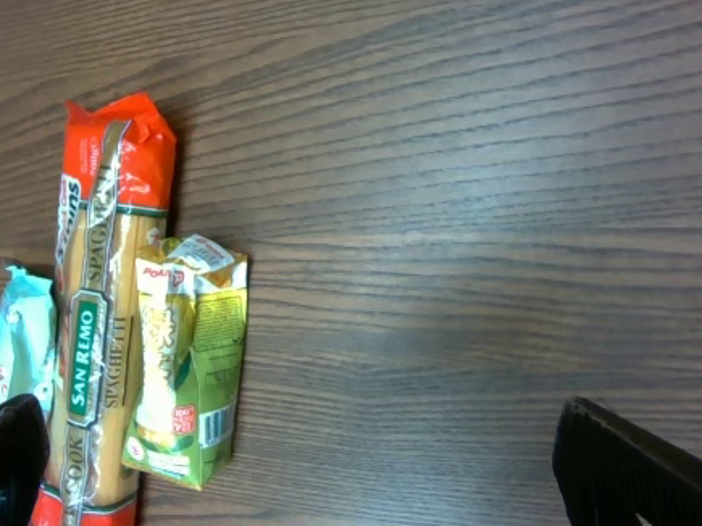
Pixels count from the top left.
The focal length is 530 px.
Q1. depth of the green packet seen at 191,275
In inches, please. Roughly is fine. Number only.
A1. 11

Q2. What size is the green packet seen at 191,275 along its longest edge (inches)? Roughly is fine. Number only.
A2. 5

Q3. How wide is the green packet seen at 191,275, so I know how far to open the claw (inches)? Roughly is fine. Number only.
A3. 2

